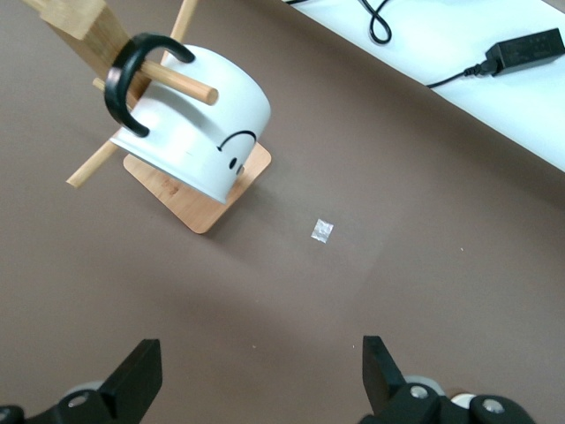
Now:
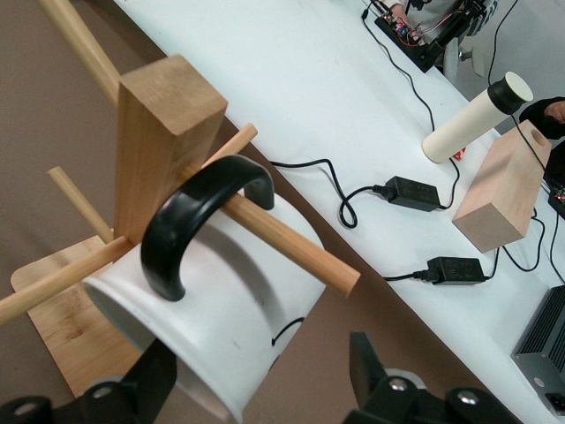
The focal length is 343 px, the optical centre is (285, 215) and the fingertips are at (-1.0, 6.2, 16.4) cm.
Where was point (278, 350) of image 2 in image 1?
[228, 154]
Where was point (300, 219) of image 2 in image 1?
[222, 62]
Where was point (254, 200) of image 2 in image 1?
[178, 59]
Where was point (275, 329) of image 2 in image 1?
[218, 140]
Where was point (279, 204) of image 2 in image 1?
[201, 56]
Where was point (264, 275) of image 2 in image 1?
[196, 108]
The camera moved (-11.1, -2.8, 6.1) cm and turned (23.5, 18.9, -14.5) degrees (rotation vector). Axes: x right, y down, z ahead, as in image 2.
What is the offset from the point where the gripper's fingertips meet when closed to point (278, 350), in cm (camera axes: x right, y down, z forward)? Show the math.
In image 1: (228, 154)
Lens distortion: small
Without the rotation = (228, 154) rotated by (-23.5, -18.9, 14.5) degrees = (100, 268)
Parallax in x = 100 - 278 = -178 px
Pixels from centre = 100 - 285 = -185 px
Depth = (focal length * move right - pixels from centre * move ahead) / parallax = (343 * (-11.1) - (-185) * 6.1) / (-178) = (-3807.3 - (-1128.5)) / (-178) = -2678.8 / (-178) = 15.0 cm
Right of the camera = (x - centre x) * depth / focal length = (278 - 285) * 15.0 / 343 = -0.3 cm
Down from the camera = (y - centre y) * depth / focal length = (350 - 215) * 15.0 / 343 = 5.9 cm
From the fingertips = (right, down, depth) - fingertips = (-0.3, 5.9, 15.0) - (-1.0, 6.2, 16.4) = (0.7, -0.3, -1.4) cm
Is that point where the fingertips would close? yes
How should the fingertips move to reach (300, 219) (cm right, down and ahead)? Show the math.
In image 1: (222, 62)
Lens distortion: small
Without the rotation = (222, 62) rotated by (-23.5, -18.9, 14.5) degrees = (131, 179)
Parallax in x = 131 - 300 = -169 px
Pixels from centre = 131 - 285 = -154 px
Depth = (focal length * move right - pixels from centre * move ahead) / parallax = (343 * (-11.1) - (-154) * 6.1) / (-169) = (-3807.3 - (-939.4)) / (-169) = -2867.9 / (-169) = 17.0 cm
Right of the camera = (x - centre x) * depth / focal length = (300 - 285) * 17.0 / 343 = 0.7 cm
Down from the camera = (y - centre y) * depth / focal length = (219 - 215) * 17.0 / 343 = 0.2 cm
From the fingertips = (right, down, depth) - fingertips = (0.7, 0.2, 17.0) - (-1.0, 6.2, 16.4) = (1.7, -6.0, 0.6) cm
Is that point where the fingertips would close? no
